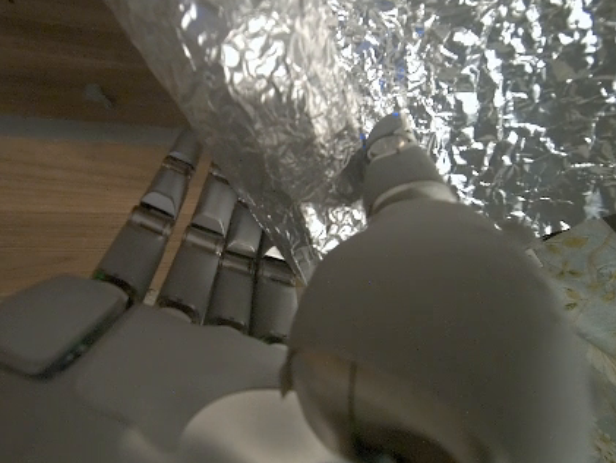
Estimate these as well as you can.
<question>How far away from the viewer does point column 458, row 349 sit?
1) 1cm 2) 5cm 3) 2cm</question>
<answer>2)</answer>
<question>How far from the camera would you say point column 387, row 390 is?
1) 15cm 2) 8cm 3) 5cm</question>
<answer>3)</answer>
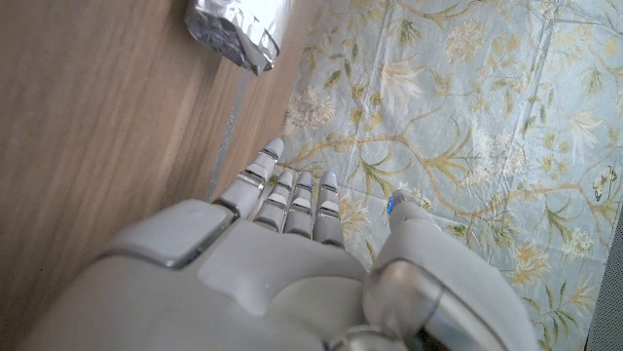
<question>How far away from the viewer does point column 495, row 250 sit?
1) 20cm 2) 50cm 3) 32cm</question>
<answer>2)</answer>
<question>How far from the camera would you say point column 268, row 126 is?
1) 56cm 2) 81cm 3) 39cm 4) 27cm</question>
<answer>3)</answer>
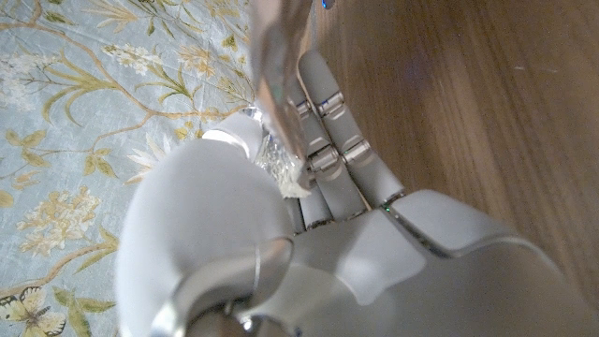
<question>How far away from the viewer does point column 65, row 40 sit?
1) 9cm 2) 15cm 3) 25cm 4) 41cm</question>
<answer>4)</answer>
<question>How far from the camera would you say point column 107, row 21 is?
1) 22cm 2) 47cm 3) 10cm</question>
<answer>2)</answer>
